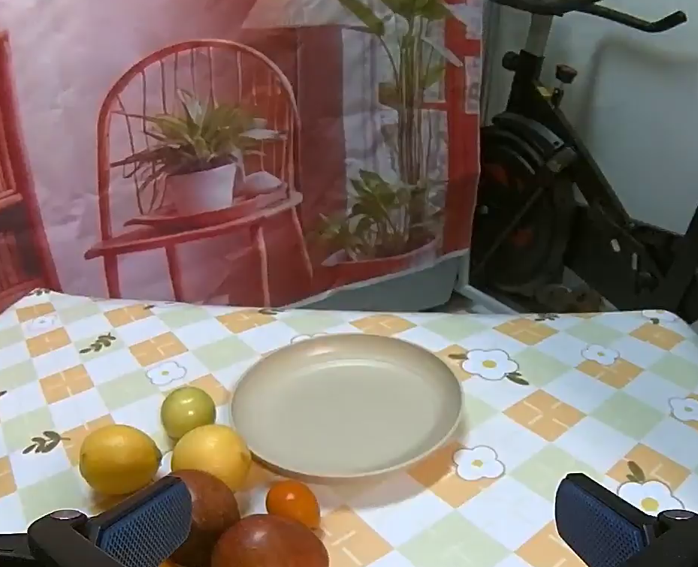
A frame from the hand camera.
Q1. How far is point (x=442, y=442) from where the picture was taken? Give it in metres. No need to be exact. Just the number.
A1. 0.41

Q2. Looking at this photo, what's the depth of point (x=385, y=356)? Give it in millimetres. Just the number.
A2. 540

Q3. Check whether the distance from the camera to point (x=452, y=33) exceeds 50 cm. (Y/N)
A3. Y

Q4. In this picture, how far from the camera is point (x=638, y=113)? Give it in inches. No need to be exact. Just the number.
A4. 53

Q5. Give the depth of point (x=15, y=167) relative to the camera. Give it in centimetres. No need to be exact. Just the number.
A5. 84

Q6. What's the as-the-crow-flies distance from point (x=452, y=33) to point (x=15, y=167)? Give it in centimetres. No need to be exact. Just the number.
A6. 99

